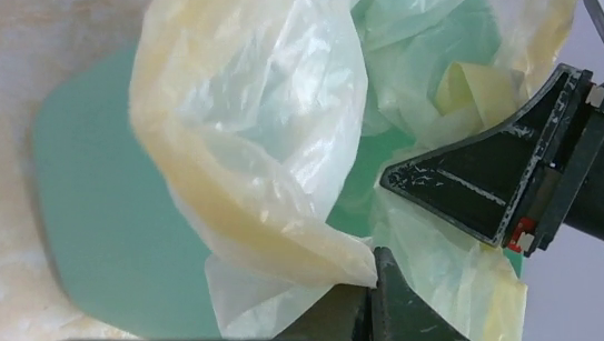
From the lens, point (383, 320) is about 8.8 cm away.
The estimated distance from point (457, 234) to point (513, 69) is 9.4 cm.
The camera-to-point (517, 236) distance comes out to 23.7 cm.
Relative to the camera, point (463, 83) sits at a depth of 25.5 cm.
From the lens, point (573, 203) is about 22.9 cm away.
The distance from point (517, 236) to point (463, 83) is 8.7 cm.
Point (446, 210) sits 25.6 cm from the camera.
